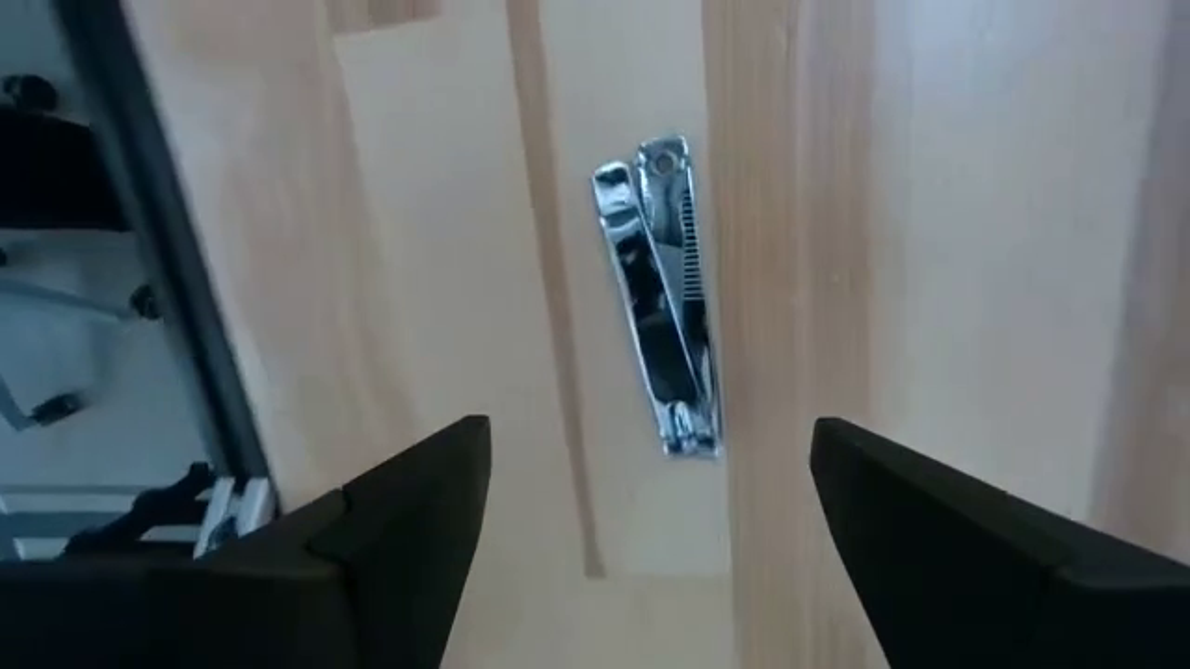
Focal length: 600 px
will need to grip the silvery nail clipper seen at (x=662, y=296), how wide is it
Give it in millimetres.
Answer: 21 millimetres
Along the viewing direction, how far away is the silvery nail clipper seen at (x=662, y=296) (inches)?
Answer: 6.0 inches
